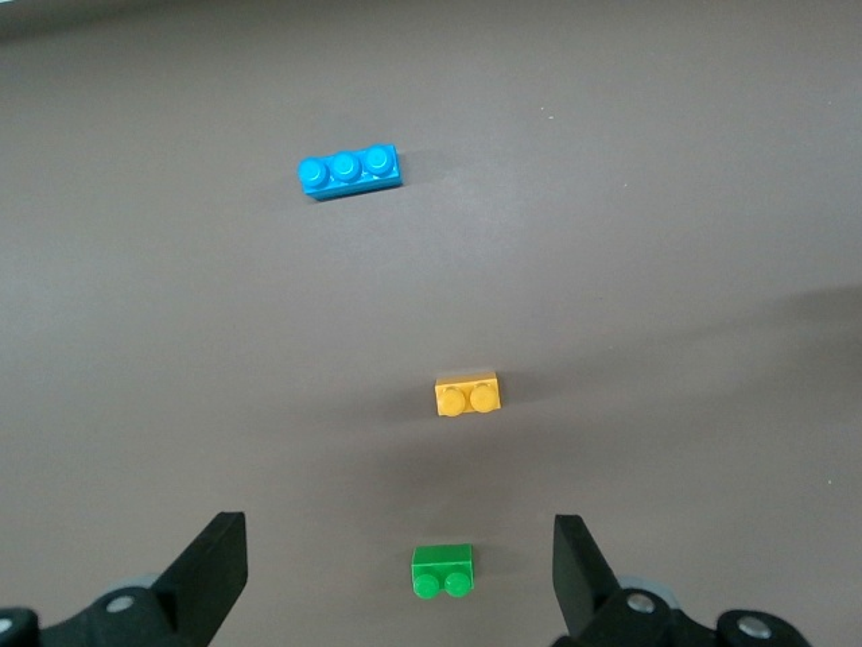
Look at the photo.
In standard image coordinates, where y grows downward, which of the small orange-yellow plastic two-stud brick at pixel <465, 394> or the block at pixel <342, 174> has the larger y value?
The small orange-yellow plastic two-stud brick

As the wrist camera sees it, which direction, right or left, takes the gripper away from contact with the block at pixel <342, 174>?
Right

